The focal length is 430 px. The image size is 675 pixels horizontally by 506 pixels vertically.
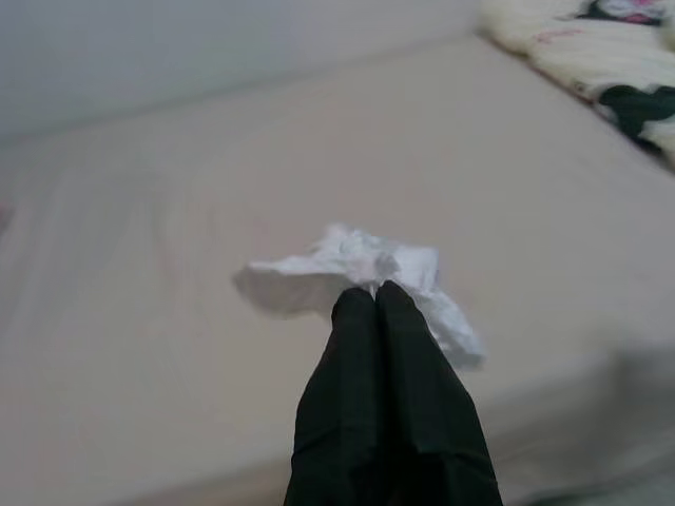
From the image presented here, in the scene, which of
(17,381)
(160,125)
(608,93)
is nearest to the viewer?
(17,381)

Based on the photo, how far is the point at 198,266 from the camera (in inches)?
21.73

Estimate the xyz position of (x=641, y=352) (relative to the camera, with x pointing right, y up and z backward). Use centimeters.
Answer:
(27.4, -9.3, -39.1)

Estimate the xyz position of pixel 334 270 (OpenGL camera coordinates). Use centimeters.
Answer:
(-0.2, -0.5, -11.8)

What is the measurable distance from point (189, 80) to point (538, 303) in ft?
2.658

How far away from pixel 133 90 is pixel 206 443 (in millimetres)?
781

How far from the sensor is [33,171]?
82.2 cm

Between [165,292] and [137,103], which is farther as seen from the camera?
[137,103]

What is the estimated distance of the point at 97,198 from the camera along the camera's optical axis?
2.443 feet

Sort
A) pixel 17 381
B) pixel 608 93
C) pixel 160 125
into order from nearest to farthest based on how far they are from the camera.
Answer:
pixel 17 381, pixel 608 93, pixel 160 125

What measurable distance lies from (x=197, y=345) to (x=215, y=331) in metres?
0.023

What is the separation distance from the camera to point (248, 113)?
83.7cm

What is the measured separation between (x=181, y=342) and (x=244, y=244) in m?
0.153

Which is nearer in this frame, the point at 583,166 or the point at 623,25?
the point at 583,166

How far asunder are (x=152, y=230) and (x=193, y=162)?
0.181 meters

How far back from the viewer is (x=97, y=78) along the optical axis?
86.8 cm

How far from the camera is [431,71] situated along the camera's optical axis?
2.804 ft

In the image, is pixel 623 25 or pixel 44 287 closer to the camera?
pixel 44 287

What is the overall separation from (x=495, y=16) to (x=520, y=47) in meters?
0.121

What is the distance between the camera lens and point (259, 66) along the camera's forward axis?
913 millimetres

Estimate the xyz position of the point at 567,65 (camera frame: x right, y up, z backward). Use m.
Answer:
(0.383, 0.313, -0.723)

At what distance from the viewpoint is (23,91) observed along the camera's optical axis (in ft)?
2.812

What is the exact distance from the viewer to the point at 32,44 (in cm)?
81.7
